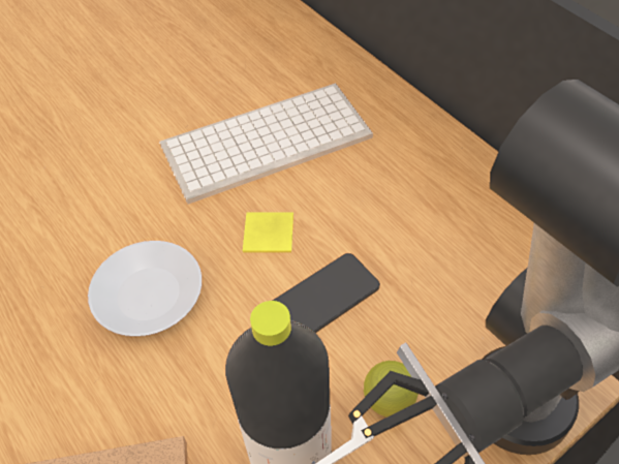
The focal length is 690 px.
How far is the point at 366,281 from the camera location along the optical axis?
0.903 m

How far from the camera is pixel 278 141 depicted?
105.5cm

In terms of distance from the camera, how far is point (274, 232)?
96.2 centimetres

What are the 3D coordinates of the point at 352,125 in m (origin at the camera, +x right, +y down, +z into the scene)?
(0.067, -0.165, 1.066)

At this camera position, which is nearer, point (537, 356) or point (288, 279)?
point (537, 356)

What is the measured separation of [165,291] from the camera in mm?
910

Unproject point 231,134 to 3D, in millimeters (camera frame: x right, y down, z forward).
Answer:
(-119, -150, 1066)

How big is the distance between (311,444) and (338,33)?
2.657ft

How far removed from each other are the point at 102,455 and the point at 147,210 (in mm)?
359

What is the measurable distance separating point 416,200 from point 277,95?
0.311 metres

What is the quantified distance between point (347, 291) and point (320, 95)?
0.368m

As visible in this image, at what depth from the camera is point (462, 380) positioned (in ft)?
1.694

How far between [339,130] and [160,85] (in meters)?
0.324

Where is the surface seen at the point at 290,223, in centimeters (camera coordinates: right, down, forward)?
(-2.6, -1.2, 96.9)

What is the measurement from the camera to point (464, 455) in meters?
0.516

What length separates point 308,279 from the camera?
90.9 cm

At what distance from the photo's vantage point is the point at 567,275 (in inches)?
19.15

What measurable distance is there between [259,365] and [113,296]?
41.9cm

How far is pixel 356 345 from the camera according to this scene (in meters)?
0.857
